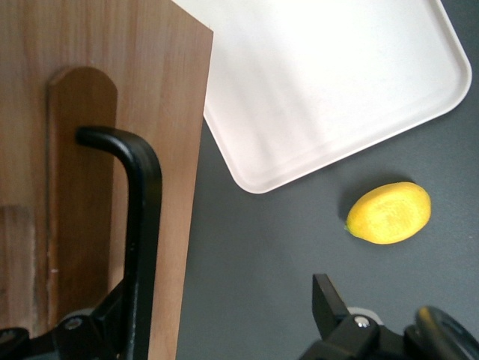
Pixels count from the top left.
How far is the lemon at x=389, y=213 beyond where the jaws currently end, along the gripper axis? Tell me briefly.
The along-axis distance from the fingertips to the lemon at x=389, y=213 works out to 13.3 cm.
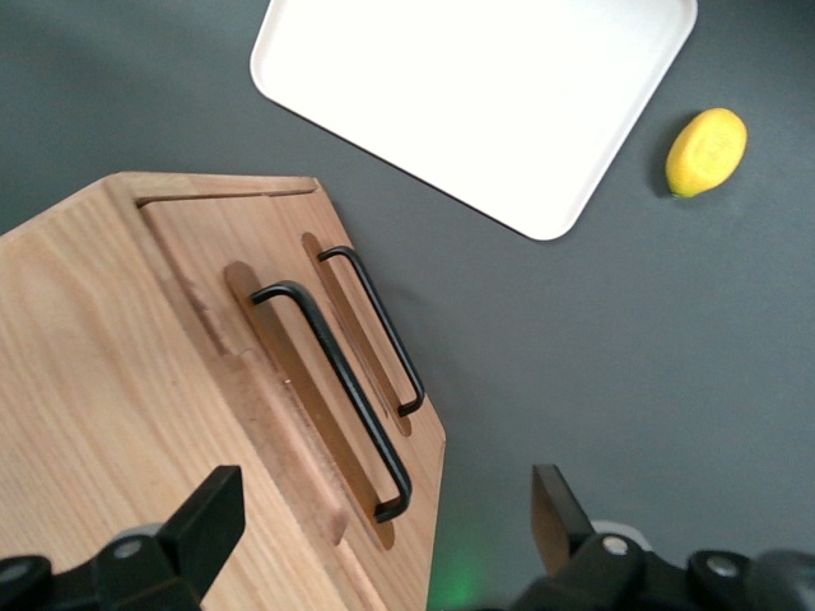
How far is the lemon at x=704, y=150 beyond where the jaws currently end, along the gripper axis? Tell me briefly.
The along-axis distance from the fingertips to the lemon at x=704, y=150 works out to 31.7 cm.
